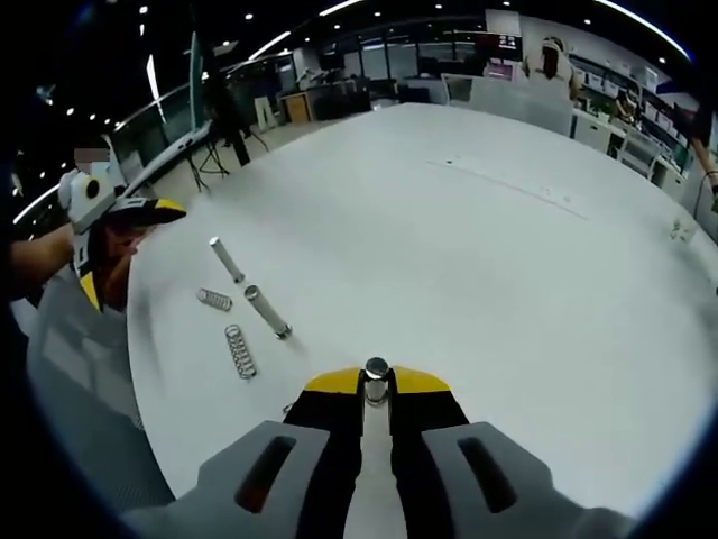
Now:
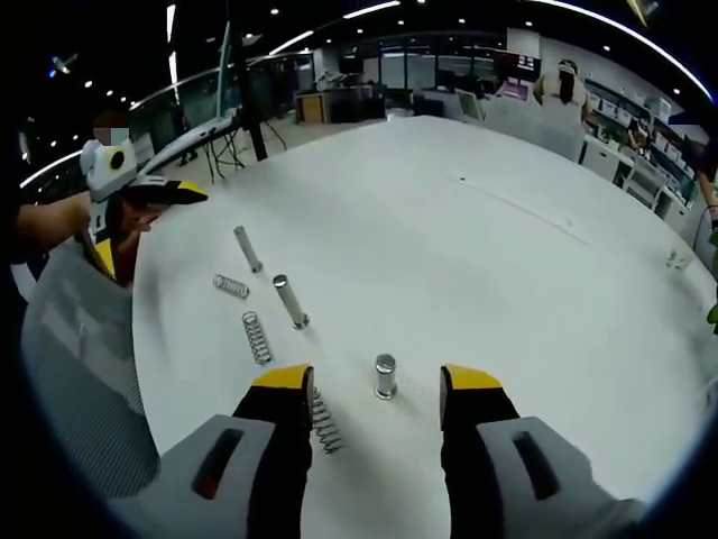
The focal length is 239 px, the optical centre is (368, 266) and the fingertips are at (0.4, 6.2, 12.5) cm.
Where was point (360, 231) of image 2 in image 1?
[344, 228]
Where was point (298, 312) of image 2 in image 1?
[279, 322]
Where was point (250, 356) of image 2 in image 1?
[235, 371]
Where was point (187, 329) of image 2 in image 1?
[177, 347]
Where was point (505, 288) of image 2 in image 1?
[504, 274]
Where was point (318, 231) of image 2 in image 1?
[300, 233]
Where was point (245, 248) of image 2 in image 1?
[224, 260]
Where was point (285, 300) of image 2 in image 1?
[261, 311]
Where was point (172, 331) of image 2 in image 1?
[164, 349]
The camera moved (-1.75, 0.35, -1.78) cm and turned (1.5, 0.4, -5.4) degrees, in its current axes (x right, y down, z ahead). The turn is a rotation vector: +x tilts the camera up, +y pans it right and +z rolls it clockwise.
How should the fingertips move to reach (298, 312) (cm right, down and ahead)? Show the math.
Same point in image 1: (279, 322)
Lens distortion: too large to triangulate
Depth ≈ 19.2 cm
Right of the camera ≈ -5.9 cm
Down from the camera ≈ 3.9 cm
From the fingertips = (right, down, depth) - fingertips = (-5.9, 3.9, 19.2) - (0.4, 6.2, 12.5) = (-6.3, -2.3, 6.7) cm
If I closed now, would that point be between the fingertips? no
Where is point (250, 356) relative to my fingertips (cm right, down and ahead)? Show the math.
Same point in image 1: (235, 371)
Lens distortion: too large to triangulate
Depth ≈ 18.2 cm
Right of the camera ≈ -10.5 cm
Down from the camera ≈ 8.0 cm
From the fingertips = (right, down, depth) - fingertips = (-10.5, 8.0, 18.2) - (0.4, 6.2, 12.5) = (-10.9, 1.8, 5.7) cm
If I closed now, would that point be between the fingertips? no
